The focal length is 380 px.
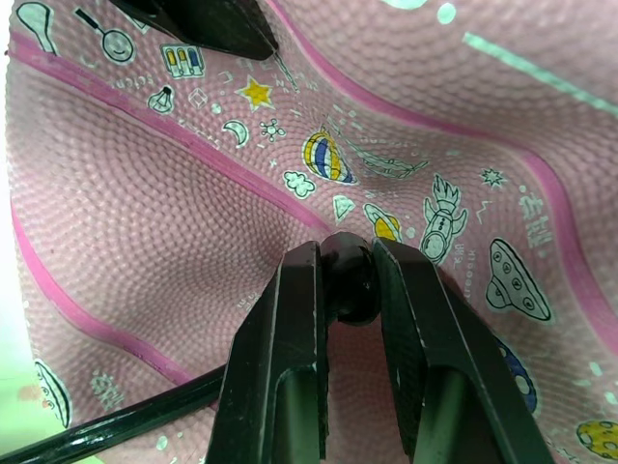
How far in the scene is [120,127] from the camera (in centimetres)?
8.9

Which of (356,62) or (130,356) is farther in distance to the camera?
(130,356)

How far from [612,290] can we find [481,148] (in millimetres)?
33

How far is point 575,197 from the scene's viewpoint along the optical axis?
0.064m

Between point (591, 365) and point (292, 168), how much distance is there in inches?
3.24

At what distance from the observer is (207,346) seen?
0.101 meters

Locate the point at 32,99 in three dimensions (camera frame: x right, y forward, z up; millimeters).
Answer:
(-61, 83, 28)

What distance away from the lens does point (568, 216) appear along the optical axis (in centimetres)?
6.6

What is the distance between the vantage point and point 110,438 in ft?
0.281

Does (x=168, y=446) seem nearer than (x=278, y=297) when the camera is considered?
No

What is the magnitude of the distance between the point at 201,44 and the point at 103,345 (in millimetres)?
77

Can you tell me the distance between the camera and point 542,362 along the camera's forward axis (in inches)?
2.95

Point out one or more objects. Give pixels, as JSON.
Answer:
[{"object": "needle", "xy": [348, 275]}]

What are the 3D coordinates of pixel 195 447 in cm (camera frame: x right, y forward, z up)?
(-2.7, 9.1, -5.4)

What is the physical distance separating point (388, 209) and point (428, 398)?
0.193 ft

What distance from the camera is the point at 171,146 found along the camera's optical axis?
0.309 feet

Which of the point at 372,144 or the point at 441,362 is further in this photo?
the point at 372,144

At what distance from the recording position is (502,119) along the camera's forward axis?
62mm
